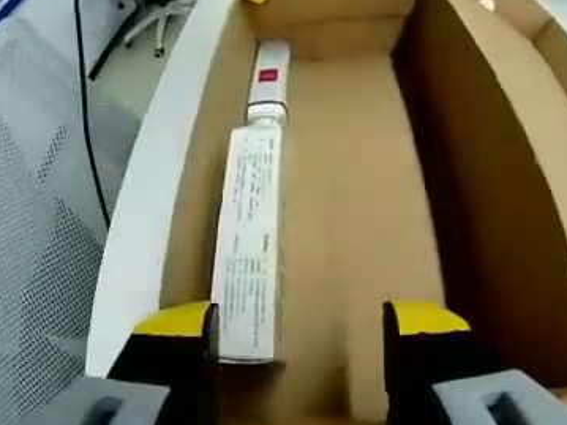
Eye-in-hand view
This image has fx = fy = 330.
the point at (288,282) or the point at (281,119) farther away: point at (281,119)
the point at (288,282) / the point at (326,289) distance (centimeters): 2.3
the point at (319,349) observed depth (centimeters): 17.5
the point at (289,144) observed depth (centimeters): 24.0
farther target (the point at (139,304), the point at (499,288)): point at (139,304)
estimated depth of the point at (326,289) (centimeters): 19.0
